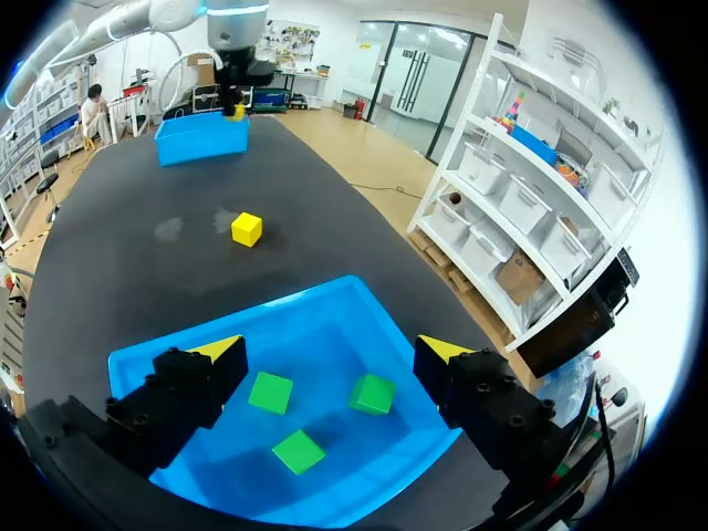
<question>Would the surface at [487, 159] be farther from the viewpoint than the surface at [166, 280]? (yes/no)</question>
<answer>Yes</answer>
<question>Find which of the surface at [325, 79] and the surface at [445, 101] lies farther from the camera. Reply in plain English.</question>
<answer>When the surface at [325, 79] and the surface at [445, 101] are compared by camera distance, the farther is the surface at [325, 79].</answer>
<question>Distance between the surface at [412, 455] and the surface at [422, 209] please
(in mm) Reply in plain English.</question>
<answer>The distance separating the surface at [412, 455] and the surface at [422, 209] is roughly 1267 millimeters.</answer>
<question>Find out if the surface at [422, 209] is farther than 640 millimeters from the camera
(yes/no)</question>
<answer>Yes</answer>
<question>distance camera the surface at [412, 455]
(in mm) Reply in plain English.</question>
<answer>The distance between the camera and the surface at [412, 455] comes out to 127 millimeters.</answer>
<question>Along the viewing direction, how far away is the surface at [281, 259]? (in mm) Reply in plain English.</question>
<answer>The surface at [281, 259] lies at roughly 293 millimeters from the camera.</answer>
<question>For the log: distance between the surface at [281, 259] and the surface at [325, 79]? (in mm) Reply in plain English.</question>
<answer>The segment joining the surface at [281, 259] and the surface at [325, 79] has a length of 3505 millimeters.</answer>
